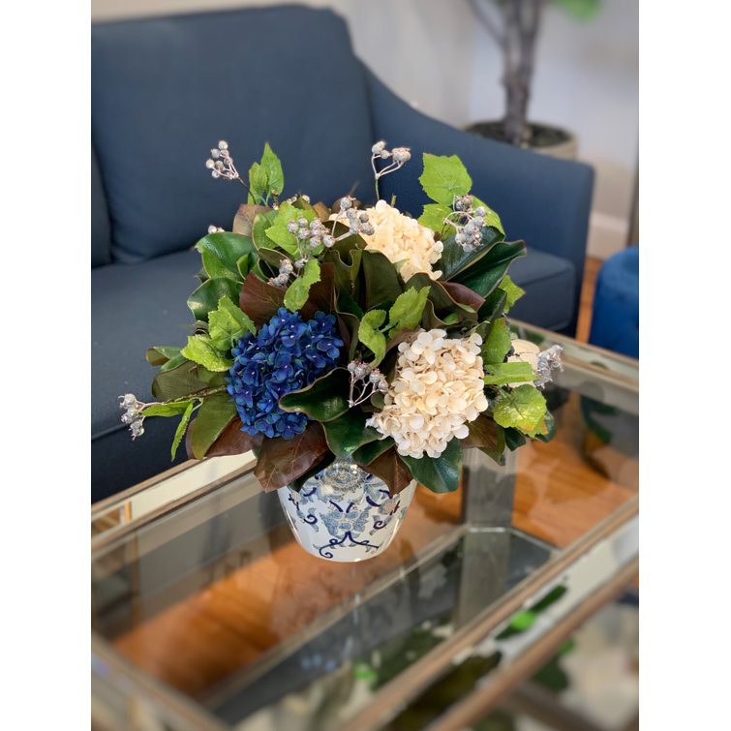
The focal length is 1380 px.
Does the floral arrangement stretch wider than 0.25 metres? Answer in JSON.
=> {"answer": true}
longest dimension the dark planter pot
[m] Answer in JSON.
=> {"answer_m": 0.31}
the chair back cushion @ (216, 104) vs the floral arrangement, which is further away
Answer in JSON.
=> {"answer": "chair back cushion"}
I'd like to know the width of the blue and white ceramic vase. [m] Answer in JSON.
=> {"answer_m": 0.16}
